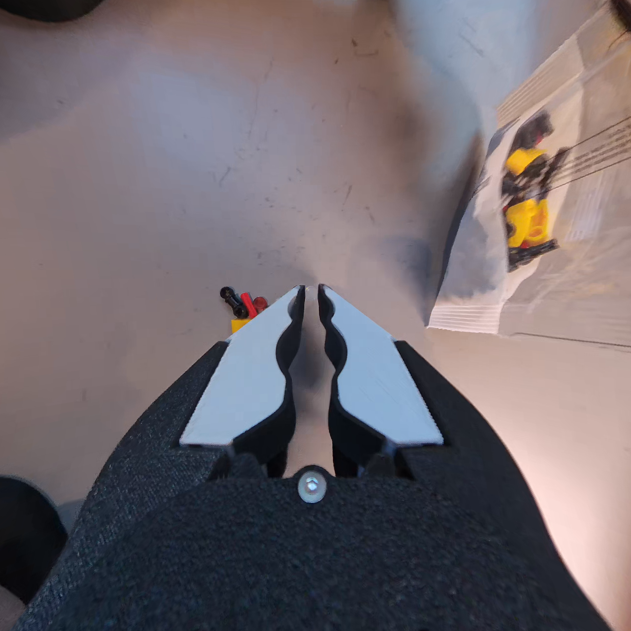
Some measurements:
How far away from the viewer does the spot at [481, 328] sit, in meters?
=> 0.136 m.
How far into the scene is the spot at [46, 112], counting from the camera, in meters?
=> 0.169 m.
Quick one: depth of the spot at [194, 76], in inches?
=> 6.6 in.
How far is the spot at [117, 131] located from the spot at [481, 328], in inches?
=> 9.7 in.
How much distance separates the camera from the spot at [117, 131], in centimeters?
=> 16.8 cm.
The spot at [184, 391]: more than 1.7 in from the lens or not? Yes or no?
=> Yes.
